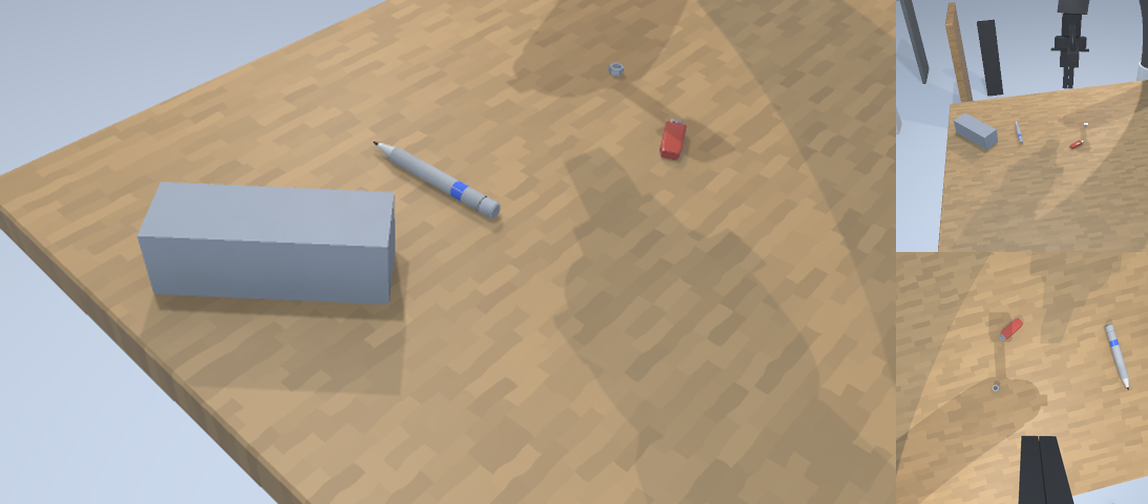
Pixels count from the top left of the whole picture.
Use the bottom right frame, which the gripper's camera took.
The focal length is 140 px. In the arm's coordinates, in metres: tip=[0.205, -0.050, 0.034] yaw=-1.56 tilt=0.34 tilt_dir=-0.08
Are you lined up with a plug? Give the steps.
Plug: pixel (1011, 329)
Going straight down, the gripper lands at: (1030, 411)
Offset right in the picture ≈ -0.029 m
Offset up in the picture ≈ 0.124 m
Picture right, in the arm's axes = (cos(yaw), sin(yaw)) = (cos(-1.56), sin(-1.56)) = (0.011, -1.000)
Picture up, in the arm's axes = (-sin(yaw), cos(yaw)) = (1.000, 0.011)
Move = offset right × picture right + offset up × picture up = -0.029 × (0.011, -1.000) + 0.124 × (1.000, 0.011) = (0.124, 0.030) m
New position = tip + move = (0.205, -0.050) + (0.124, 0.030) = (0.329, -0.020) m
Distance to move = √(0.124² + 0.030²) = 0.128 m
Lined up (within 0.02 m)? 0.128 ≥ 0.02, so no
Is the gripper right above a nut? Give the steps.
Nut: pixel (993, 389)
Going straight down, the gripper lands at: (1030, 411)
Offset right in the picture ≈ -0.056 m
Offset up in the picture ≈ 0.036 m
Picture right, in the arm's axes = (cos(yaw), sin(yaw)) = (cos(-1.56), sin(-1.56)) = (0.011, -1.000)
Picture up, in the arm's axes = (-sin(yaw), cos(yaw)) = (1.000, 0.011)
Move = offset right × picture right + offset up × picture up = -0.056 × (0.011, -1.000) + 0.036 × (1.000, 0.011) = (0.035, 0.056) m
New position = tip + move = (0.205, -0.050) + (0.035, 0.056) = (0.240, 0.006) m
Distance to move = √(0.035² + 0.056²) = 0.066 m
Lined up (within 0.02 m)? 0.066 ≥ 0.02, so no
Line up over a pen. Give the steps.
Pen: pixel (1117, 354)
Going straight down, the gripper lands at: (1030, 411)
Offset right in the picture ≈ 0.127 m
Offset up in the picture ≈ 0.086 m
Picture right, in the arm's axes = (cos(yaw), sin(yaw)) = (cos(-1.56), sin(-1.56)) = (0.011, -1.000)
Picture up, in the arm's axes = (-sin(yaw), cos(yaw)) = (1.000, 0.011)
Move = offset right × picture right + offset up × picture up = 0.127 × (0.011, -1.000) + 0.086 × (1.000, 0.011) = (0.087, -0.126) m
New position = tip + move = (0.205, -0.050) + (0.087, -0.126) = (0.292, -0.176) m
Distance to move = √(0.087² + (-0.126)²) = 0.153 m
Lined up before the move (within 0.02 m)? 0.153 ≥ 0.02, so no
